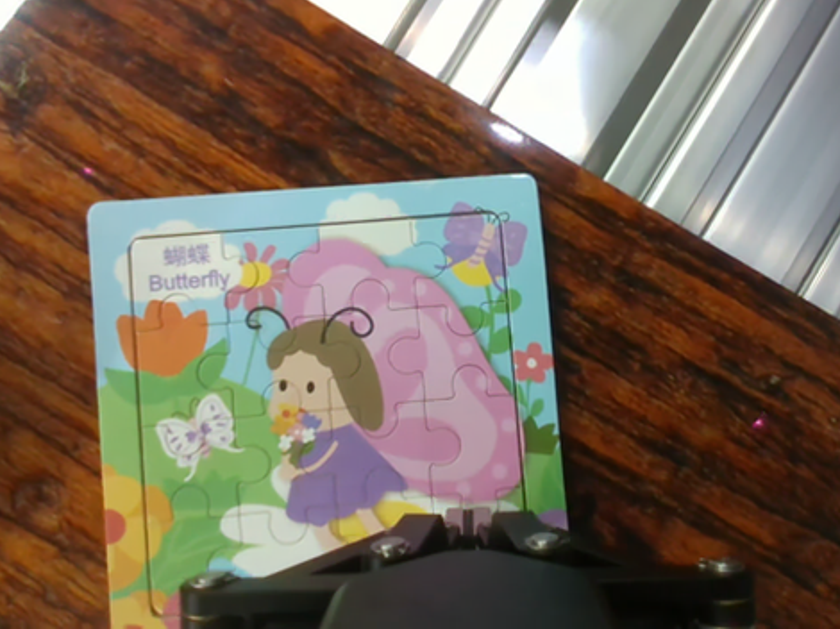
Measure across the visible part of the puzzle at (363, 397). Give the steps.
Actual size ≈ 14.8 cm
Opposite edges: (100, 415), (553, 385)
Apparent size = √((553 - 100)² + (415 - 385)²) = 454 px
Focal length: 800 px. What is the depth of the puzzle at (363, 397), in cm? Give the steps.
Distance from the camera = focal length × actual size / apparent size = 800 × 14.8 / 454 = 26.1 cm
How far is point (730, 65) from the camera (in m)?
0.287
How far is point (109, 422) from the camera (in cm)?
26.2
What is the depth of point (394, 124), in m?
0.278
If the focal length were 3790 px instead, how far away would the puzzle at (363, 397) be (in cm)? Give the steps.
Distance from the camera = focal length × actual size / apparent size = 3790 × 14.8 / 454 = 123.6 cm
